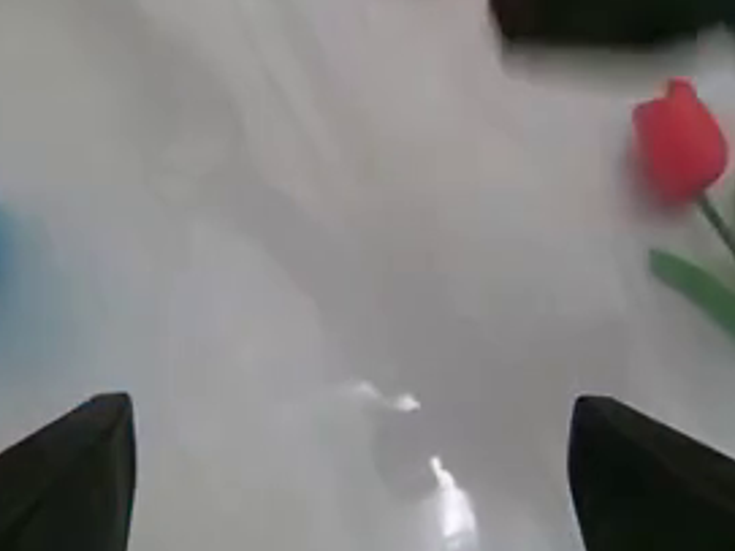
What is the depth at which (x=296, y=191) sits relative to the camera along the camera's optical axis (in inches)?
15.02

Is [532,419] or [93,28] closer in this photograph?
[532,419]

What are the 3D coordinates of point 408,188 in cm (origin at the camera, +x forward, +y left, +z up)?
(38.5, -1.7, 3.7)

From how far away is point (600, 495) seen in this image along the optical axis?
0.099 metres

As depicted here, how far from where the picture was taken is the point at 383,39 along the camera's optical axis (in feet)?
1.365

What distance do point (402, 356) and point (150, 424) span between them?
0.103m

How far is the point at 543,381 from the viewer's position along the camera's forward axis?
35.4cm

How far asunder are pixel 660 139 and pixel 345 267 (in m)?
0.140

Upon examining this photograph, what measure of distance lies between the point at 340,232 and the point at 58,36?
16.9 centimetres

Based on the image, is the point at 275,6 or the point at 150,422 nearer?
the point at 150,422

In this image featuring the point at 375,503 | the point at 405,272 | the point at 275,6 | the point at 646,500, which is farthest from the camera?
the point at 275,6

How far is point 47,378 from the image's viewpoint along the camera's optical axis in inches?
13.41

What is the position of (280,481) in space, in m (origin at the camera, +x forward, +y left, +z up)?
(0.331, 0.034, -0.078)

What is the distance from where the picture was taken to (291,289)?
0.363m

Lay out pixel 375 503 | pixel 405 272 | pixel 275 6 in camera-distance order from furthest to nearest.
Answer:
pixel 275 6 > pixel 405 272 > pixel 375 503

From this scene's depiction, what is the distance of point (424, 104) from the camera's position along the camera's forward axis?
40.3 centimetres

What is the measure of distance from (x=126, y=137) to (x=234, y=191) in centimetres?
5.7

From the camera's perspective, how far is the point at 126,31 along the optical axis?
1.347ft

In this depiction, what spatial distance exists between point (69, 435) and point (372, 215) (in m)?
0.296

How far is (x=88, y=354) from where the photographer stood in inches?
13.62

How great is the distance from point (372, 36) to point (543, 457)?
0.677 ft

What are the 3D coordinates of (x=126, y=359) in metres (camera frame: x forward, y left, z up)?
(0.346, 0.098, -0.034)

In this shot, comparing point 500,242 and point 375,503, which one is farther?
point 500,242
